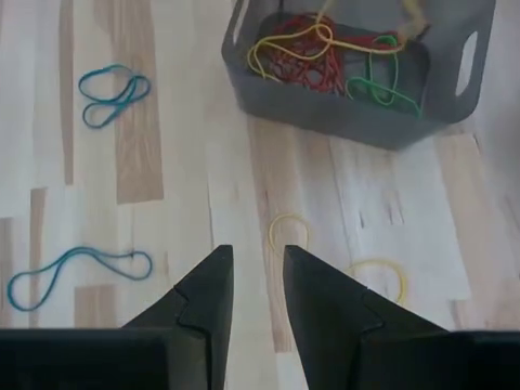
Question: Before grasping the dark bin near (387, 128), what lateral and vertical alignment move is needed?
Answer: Slide 12.1 cm to the right and 0.9 cm up.

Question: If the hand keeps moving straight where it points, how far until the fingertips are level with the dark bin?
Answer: That'd be 19.5 cm.

